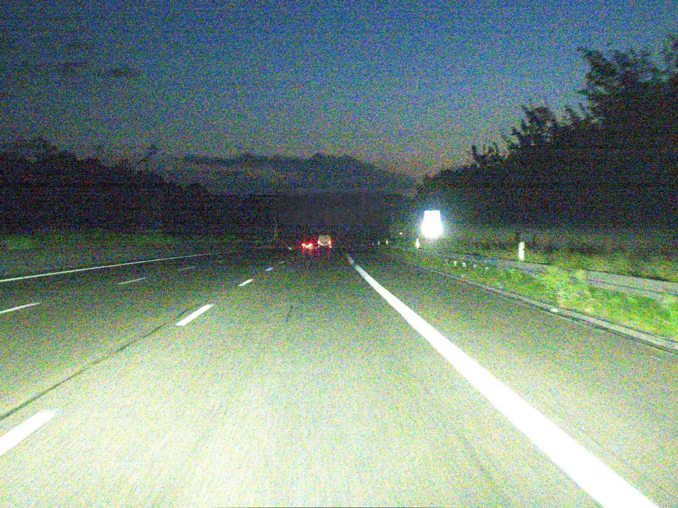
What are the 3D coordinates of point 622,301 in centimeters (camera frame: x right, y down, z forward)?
(490, 82, 2517)

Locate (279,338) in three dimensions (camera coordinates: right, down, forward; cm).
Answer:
(-83, 118, 2038)

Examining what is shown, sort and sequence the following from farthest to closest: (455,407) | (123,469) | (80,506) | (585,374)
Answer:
(585,374) → (455,407) → (123,469) → (80,506)

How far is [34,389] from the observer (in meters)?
13.6

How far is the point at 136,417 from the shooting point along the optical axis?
11.7 metres

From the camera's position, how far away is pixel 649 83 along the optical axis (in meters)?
38.8

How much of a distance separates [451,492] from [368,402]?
434cm

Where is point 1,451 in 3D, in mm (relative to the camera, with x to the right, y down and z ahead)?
(-2287, 1325, 9811)

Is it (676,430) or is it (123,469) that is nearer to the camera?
(123,469)

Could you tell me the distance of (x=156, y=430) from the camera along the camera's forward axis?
36.0 feet

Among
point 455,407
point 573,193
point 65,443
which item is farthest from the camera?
point 573,193

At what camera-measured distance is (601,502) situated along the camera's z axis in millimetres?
8274

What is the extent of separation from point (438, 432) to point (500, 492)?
7.99 feet

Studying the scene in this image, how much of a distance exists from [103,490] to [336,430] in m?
2.98

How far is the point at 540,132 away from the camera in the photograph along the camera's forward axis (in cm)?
5794

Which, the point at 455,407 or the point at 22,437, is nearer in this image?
the point at 22,437

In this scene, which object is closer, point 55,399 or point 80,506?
point 80,506

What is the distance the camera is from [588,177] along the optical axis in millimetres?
45111

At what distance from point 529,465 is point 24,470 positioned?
325cm

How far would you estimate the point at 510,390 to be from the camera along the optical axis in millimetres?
14098

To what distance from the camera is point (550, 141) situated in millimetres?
57171

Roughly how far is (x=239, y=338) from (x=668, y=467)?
11.4 meters

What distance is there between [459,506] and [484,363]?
896 cm
